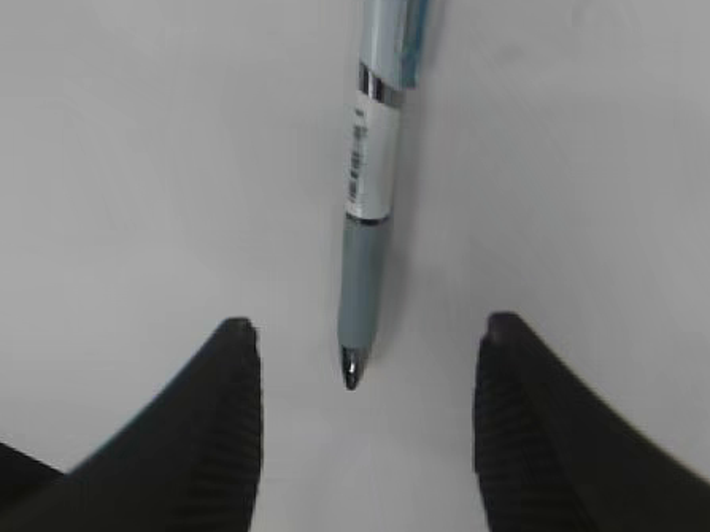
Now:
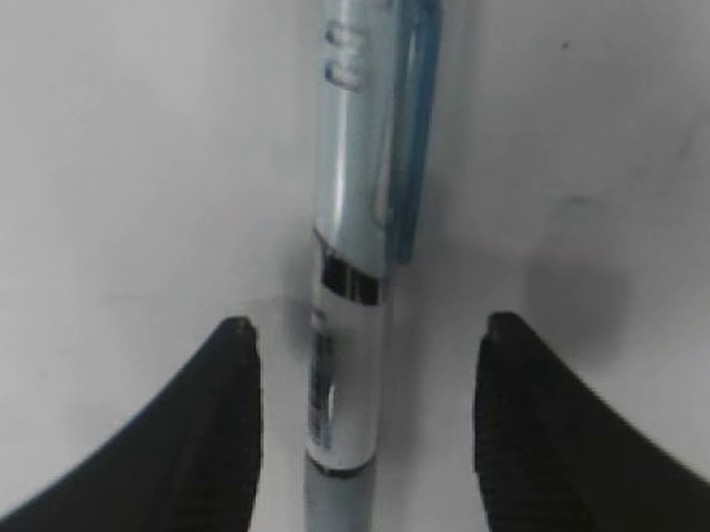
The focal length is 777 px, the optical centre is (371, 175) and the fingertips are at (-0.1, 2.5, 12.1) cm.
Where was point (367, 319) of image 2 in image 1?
[389, 116]
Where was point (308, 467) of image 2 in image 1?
[346, 221]
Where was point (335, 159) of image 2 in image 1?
[373, 13]
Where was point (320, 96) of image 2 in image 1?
out of view
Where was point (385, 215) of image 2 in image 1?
[402, 52]
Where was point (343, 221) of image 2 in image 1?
[377, 52]
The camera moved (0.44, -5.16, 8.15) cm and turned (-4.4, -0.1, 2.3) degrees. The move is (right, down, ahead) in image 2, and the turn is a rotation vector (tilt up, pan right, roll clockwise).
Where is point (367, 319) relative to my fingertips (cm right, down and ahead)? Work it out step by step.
Match in image 1: (389, 116)
Lens distortion: small
Without the rotation = (389, 116) rotated by (4.4, 0.1, -2.3) degrees = (387, 55)
Shift in y = 55 - 319 = -264 px
Pixels from centre = 55 - 175 = -120 px
Depth = (focal length × move down - pixels from centre × move ahead) / shift = (777 × (-5.16) - (-120) × 8.15) / (-264) = (-4009.32 - (-978)) / (-264) = -3031.32 / (-264) = 11.5 cm
Right of the camera = (x - centre x) × depth / focal length = (367 - 371) × 11.5 / 777 = -0.1 cm
Down from the camera = (y - centre y) × depth / focal length = (319 - 175) × 11.5 / 777 = 2.1 cm
Offset = (right, down, depth) - fingertips = (-0.1, 2.1, 11.5) - (-0.1, 2.5, 12.1) = (0.0, -0.4, -0.6) cm
Would the fingertips close on that exact spot? yes
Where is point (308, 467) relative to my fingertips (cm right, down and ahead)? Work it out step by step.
Match in image 1: (346, 221)
Lens distortion: small
Without the rotation = (346, 221) rotated by (4.4, 0.1, -2.3) degrees = (348, 162)
Shift in y = 162 - 467 = -305 px
Pixels from centre = 162 - 175 = -13 px
Depth = (focal length × move down - pixels from centre × move ahead) / shift = (777 × (-5.16) - (-13) × 8.15) / (-305) = (-4009.32 - (-105.95)) / (-305) = -3903.37 / (-305) = 12.8 cm
Right of the camera = (x - centre x) × depth / focal length = (308 - 371) × 12.8 / 777 = -1.0 cm
Down from the camera = (y - centre y) × depth / focal length = (467 - 175) × 12.8 / 777 = 4.8 cm
Offset = (right, down, depth) - fingertips = (-1.0, 4.8, 12.8) - (-0.1, 2.5, 12.1) = (-0.9, 2.3, 0.7) cm
Would the fingertips close on that exact spot? no
